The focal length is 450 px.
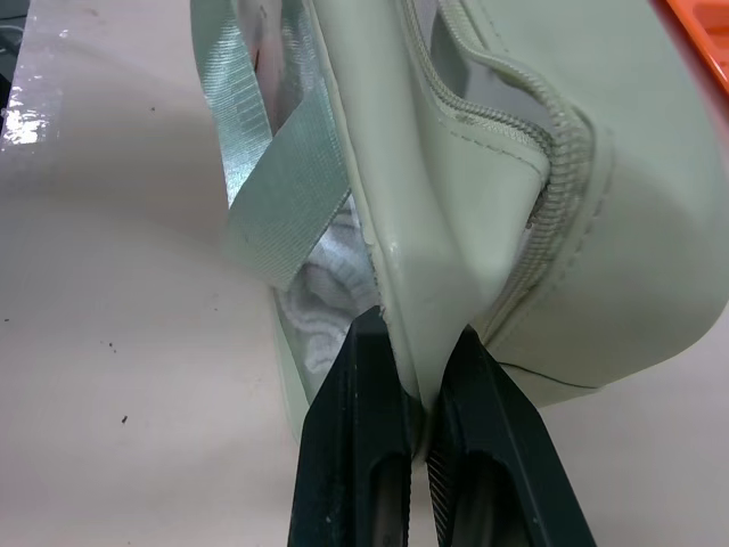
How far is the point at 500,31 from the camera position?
0.084 meters

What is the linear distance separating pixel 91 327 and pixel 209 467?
82 millimetres

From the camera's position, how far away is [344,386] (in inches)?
2.60

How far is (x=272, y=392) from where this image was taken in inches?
7.63

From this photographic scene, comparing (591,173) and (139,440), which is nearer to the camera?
(591,173)

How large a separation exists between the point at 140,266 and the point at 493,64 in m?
0.189

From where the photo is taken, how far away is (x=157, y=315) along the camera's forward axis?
20.4 cm

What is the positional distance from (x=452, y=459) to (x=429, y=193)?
0.039 metres

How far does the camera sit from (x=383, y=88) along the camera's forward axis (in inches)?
2.82

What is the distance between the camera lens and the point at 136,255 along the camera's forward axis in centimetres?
21.6

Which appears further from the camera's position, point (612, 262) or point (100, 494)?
point (100, 494)

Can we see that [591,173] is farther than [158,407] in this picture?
No

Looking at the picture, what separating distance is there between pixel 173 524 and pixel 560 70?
189 mm

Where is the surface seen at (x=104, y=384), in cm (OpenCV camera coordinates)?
(-10.7, 4.7, 18.7)

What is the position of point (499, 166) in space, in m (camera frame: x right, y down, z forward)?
(0.023, -0.018, 0.074)

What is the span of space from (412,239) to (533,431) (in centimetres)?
3.1

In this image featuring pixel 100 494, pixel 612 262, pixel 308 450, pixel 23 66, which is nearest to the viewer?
pixel 308 450

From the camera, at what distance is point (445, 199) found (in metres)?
0.073

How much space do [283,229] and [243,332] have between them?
0.093 meters

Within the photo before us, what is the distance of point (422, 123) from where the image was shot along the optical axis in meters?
0.077

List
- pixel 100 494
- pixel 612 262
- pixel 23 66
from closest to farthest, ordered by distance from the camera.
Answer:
pixel 612 262
pixel 100 494
pixel 23 66

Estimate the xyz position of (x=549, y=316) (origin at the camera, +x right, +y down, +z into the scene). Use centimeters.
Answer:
(3.8, 0.9, 9.0)

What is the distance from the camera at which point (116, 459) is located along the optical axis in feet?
0.572
